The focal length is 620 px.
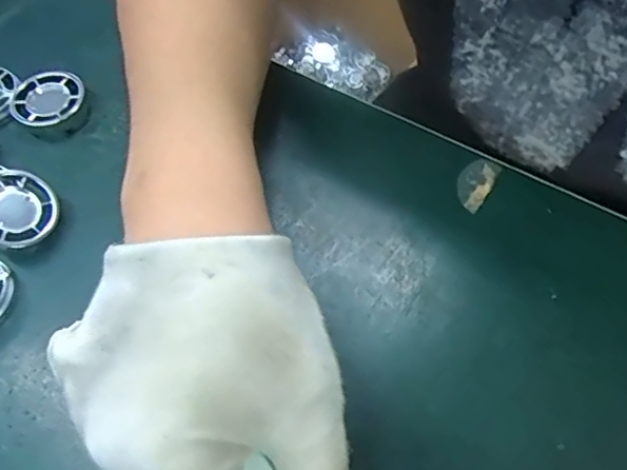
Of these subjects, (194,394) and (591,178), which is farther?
(591,178)

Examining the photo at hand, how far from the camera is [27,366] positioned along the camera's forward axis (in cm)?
26.8

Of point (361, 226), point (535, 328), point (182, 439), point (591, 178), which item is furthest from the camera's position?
point (591, 178)

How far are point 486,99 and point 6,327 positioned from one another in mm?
272

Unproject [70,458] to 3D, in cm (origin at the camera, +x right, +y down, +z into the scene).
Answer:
(-9.8, 9.0, 24.7)

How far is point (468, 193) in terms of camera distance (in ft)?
0.979

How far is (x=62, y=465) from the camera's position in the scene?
247 millimetres

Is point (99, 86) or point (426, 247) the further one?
point (99, 86)

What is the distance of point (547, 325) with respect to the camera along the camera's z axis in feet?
0.865

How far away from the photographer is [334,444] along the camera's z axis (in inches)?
8.23

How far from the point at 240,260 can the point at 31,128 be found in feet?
0.641

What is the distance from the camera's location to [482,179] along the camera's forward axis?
30.1cm

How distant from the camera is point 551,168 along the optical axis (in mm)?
344

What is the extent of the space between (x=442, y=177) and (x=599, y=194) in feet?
0.337

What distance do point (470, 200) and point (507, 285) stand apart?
0.153 ft

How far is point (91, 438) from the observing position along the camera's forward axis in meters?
0.189

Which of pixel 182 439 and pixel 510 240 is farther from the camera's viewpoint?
pixel 510 240

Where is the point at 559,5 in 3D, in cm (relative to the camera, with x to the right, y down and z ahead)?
(12.6, -11.8, 31.6)

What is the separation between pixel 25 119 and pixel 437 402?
0.253 m

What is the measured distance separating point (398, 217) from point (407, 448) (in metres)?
0.104

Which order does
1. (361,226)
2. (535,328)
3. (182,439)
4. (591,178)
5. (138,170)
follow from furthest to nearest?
(591,178), (361,226), (535,328), (138,170), (182,439)

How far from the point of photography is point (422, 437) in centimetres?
25.1

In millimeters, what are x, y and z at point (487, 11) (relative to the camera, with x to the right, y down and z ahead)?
(92, -118, 324)
